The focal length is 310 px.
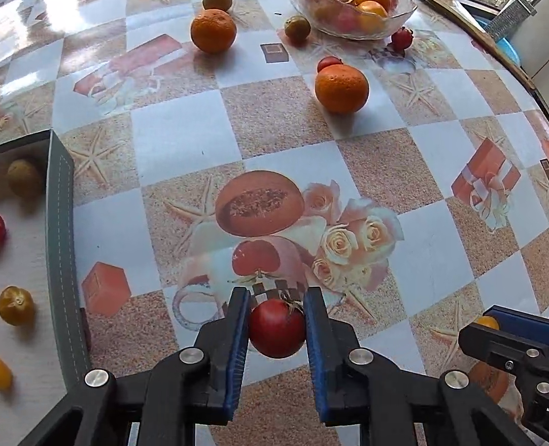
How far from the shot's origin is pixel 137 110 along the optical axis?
196mm

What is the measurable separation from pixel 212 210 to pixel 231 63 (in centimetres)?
12.3

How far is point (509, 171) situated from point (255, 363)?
0.268m

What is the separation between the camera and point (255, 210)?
184 millimetres

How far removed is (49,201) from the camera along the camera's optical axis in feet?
0.436

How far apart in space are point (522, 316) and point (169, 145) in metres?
0.240

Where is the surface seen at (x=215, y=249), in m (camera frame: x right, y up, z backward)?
(-0.033, -0.015, -0.173)

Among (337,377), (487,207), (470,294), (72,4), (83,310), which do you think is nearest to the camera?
(337,377)

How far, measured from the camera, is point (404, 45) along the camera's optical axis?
0.814 feet

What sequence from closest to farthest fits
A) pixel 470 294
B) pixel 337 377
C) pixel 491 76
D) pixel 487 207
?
pixel 337 377 → pixel 470 294 → pixel 487 207 → pixel 491 76

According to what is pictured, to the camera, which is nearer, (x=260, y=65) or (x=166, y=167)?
(x=166, y=167)

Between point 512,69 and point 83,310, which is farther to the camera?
point 512,69

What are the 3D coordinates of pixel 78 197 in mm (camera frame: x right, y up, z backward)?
(-124, 16, -171)

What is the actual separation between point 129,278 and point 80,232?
0.145ft

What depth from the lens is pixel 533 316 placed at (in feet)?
0.410

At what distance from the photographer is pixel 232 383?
7.4 centimetres

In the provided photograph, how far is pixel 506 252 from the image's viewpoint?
200mm

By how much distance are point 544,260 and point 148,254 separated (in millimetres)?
318

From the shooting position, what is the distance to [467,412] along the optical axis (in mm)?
53

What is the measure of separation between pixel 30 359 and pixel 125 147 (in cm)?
14.9

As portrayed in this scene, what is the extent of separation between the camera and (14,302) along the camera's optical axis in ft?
0.406

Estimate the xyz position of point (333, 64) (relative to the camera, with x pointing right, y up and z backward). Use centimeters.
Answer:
(4.5, 12.0, -21.3)

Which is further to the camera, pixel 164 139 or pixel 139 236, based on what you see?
pixel 164 139
